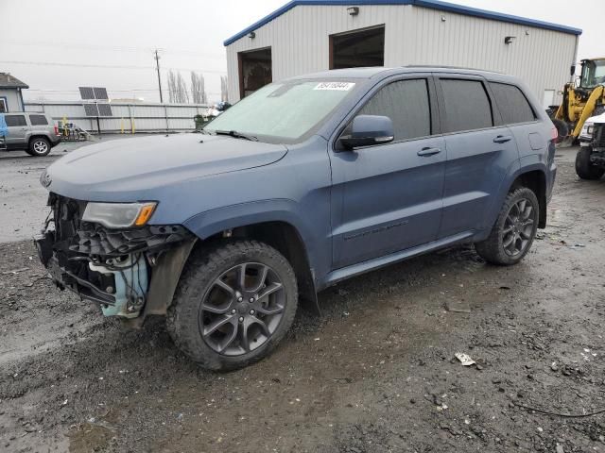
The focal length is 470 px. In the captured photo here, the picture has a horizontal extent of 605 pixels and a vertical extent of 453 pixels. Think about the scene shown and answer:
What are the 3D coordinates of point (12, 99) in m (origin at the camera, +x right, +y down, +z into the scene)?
(-18.91, -8.30, 30.38)

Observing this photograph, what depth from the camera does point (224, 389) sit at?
271 cm

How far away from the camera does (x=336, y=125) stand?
3084 millimetres

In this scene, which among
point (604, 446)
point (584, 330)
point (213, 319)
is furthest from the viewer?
point (584, 330)

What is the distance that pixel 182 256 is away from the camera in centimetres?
253

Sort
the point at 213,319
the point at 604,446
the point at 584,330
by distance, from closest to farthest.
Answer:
1. the point at 604,446
2. the point at 213,319
3. the point at 584,330

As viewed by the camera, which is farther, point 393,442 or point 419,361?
point 419,361

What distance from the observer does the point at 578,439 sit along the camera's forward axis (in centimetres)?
228

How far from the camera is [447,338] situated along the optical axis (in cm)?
328

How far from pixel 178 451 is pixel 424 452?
3.85ft

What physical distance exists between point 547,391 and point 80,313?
3.29m

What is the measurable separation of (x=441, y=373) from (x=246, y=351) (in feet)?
3.95

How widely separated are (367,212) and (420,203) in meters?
0.57

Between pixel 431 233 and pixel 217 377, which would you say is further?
pixel 431 233

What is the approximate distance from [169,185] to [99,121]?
34191 mm

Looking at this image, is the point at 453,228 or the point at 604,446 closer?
the point at 604,446

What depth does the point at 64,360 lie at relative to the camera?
2984 mm

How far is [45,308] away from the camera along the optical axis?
3.73 metres

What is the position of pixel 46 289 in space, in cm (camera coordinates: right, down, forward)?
(-224, 55, 408)

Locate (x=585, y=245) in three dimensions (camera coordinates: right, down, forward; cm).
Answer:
(328, 22, 539)

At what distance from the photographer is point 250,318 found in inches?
112

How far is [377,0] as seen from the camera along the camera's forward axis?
555 inches

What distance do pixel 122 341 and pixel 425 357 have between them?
6.76 feet
